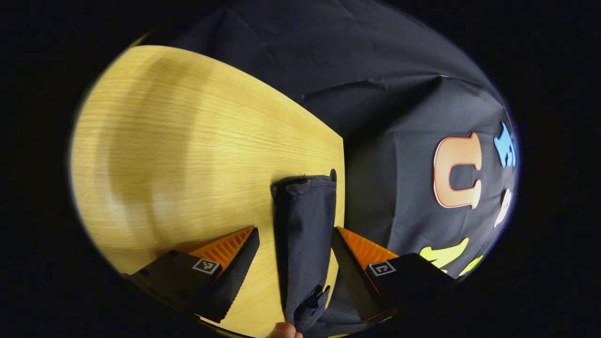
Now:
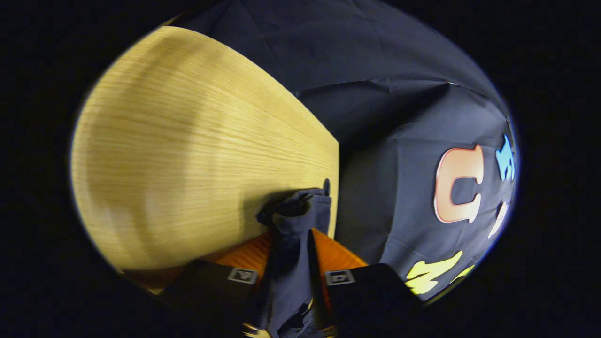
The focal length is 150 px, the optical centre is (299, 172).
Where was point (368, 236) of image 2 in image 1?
[375, 221]
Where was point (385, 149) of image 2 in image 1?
[384, 141]
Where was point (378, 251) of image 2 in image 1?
[385, 236]
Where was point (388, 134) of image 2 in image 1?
[385, 128]
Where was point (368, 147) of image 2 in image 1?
[369, 140]
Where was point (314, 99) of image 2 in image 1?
[318, 101]
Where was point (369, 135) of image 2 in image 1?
[369, 130]
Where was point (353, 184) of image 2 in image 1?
[358, 174]
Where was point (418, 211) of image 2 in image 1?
[418, 197]
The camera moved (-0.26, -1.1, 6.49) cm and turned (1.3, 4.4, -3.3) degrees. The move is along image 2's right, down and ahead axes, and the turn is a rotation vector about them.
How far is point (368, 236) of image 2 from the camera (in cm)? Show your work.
In image 1: (375, 221)
Lens distortion: too large to triangulate
Estimated depth ≈ 39.2 cm
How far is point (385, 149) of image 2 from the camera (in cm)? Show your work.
In image 1: (384, 141)
Lens distortion: too large to triangulate
Estimated depth ≈ 38.4 cm
